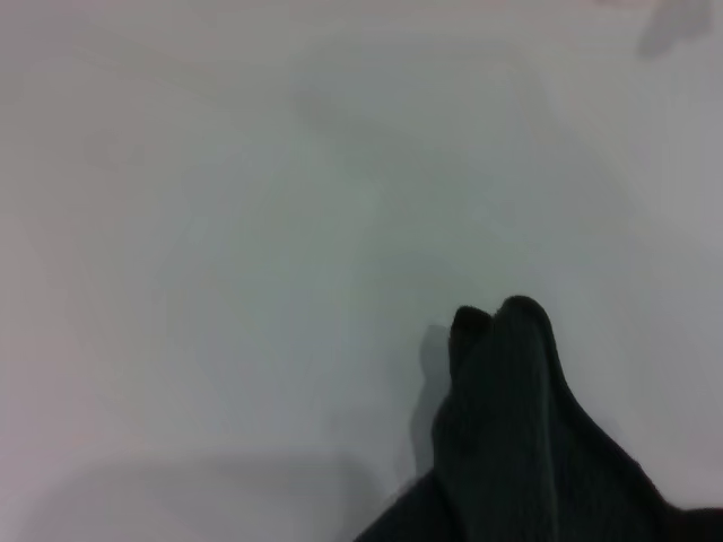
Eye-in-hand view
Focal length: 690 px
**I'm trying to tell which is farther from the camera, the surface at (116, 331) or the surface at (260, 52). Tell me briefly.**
The surface at (260, 52).

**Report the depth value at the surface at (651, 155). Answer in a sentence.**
The camera is 28.9 cm from the surface at (651, 155).

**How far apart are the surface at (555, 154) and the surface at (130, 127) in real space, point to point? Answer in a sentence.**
It comes to 17.5 cm.

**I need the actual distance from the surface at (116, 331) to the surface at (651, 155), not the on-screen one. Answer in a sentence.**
That's roughly 22.4 cm.

